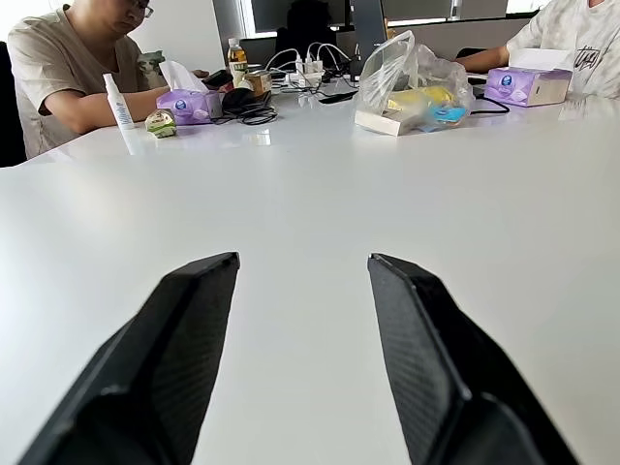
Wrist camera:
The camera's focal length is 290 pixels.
(1) Is the separation between point x=549, y=42 and the camera under 50 centimeters?
A. Yes
B. No
Solution: B. No
(2) What's the camera depth reading for point x=225, y=268?
A. 9 centimeters
B. 5 centimeters
Solution: A. 9 centimeters
(3) What is the distance between the camera and point x=389, y=356?
A. 13 centimeters
B. 8 centimeters
Solution: B. 8 centimeters
(4) So is point x=424, y=86 further from the camera than 120 centimeters, would you say?
A. No
B. Yes
Solution: A. No
(5) Estimate how far from the lens point x=577, y=364 is.
A. 16 centimeters
B. 31 centimeters
C. 8 centimeters
Solution: A. 16 centimeters
(6) What is the depth value of point x=383, y=128?
A. 51 centimeters
B. 91 centimeters
Solution: A. 51 centimeters
